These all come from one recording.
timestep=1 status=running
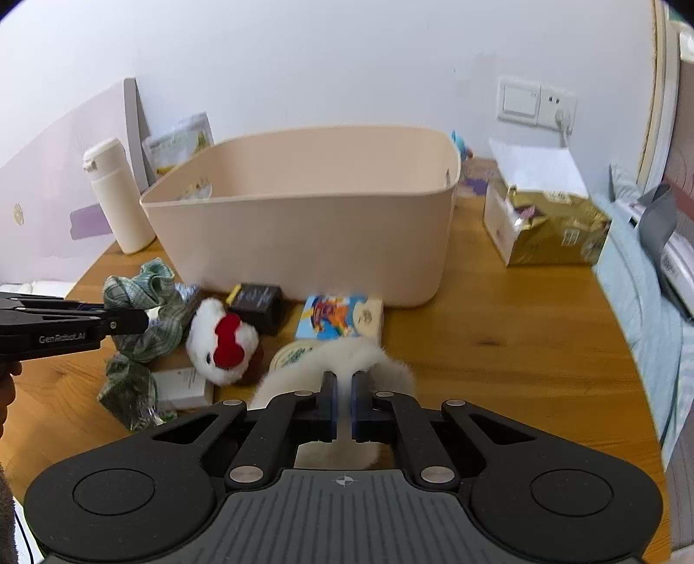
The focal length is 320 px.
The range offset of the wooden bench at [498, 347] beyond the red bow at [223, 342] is 3.6cm.
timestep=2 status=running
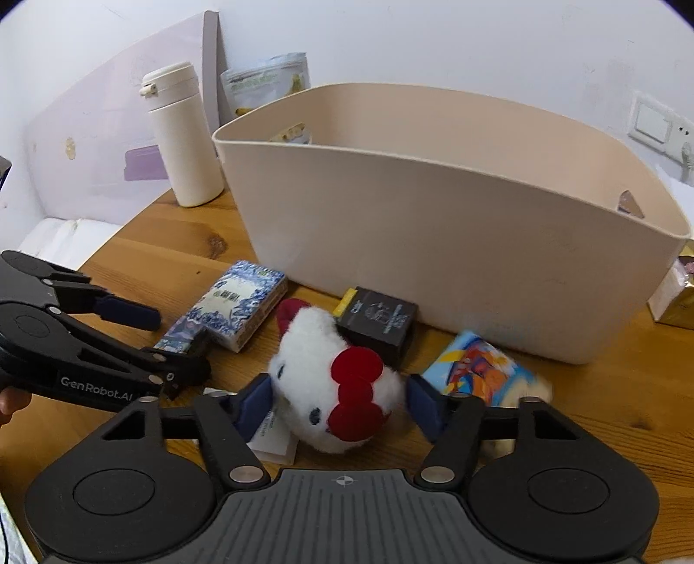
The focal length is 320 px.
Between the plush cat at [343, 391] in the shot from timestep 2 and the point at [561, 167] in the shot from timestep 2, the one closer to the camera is the plush cat at [343, 391] in the shot from timestep 2.
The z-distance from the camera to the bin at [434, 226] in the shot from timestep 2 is 13.8cm.
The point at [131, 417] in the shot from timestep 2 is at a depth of 7.2cm.
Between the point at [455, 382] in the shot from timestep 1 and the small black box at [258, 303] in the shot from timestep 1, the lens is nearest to the point at [455, 382] in the shot from timestep 1.
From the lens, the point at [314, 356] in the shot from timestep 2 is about 13.0cm away.
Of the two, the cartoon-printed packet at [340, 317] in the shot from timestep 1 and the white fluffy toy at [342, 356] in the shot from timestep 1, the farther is the cartoon-printed packet.
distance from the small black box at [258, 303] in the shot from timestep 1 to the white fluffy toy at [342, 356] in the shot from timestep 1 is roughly 14.2cm
